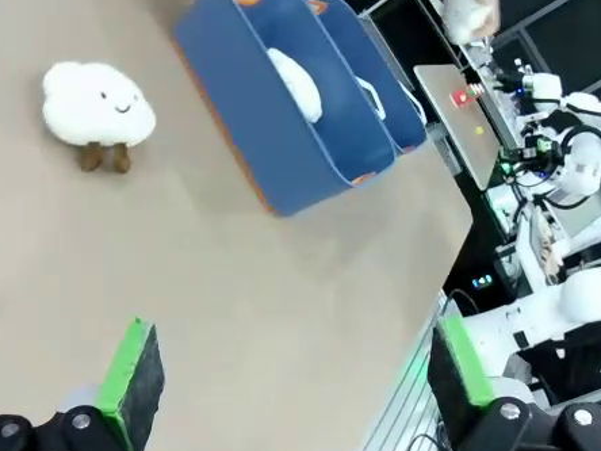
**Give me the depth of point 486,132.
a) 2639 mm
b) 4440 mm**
a

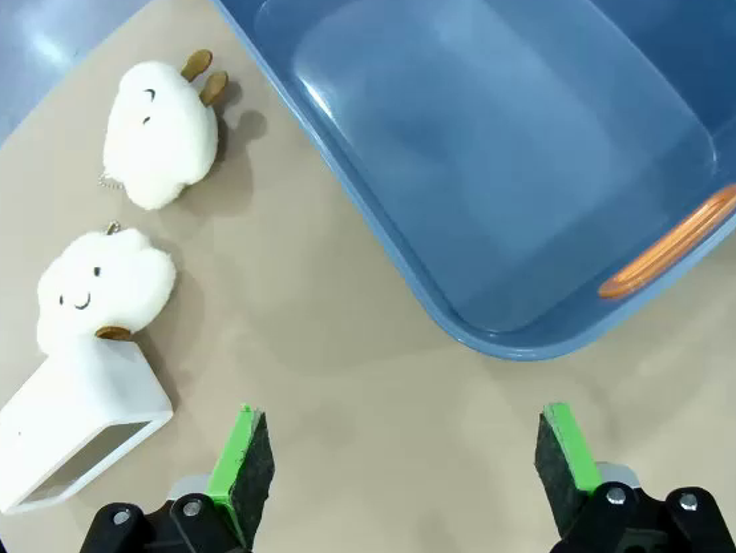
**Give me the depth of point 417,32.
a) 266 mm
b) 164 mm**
a

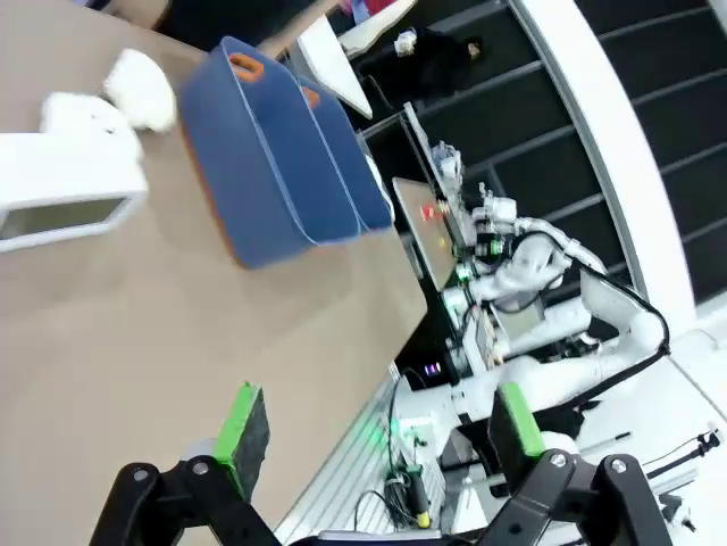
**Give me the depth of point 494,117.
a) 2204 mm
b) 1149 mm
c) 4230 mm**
c

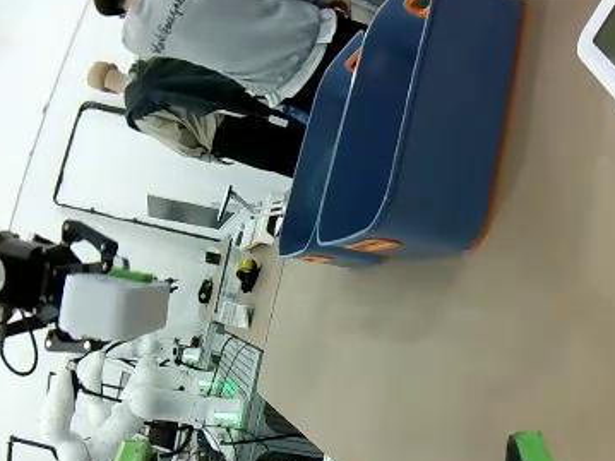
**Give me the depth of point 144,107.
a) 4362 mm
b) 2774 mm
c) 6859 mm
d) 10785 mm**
b

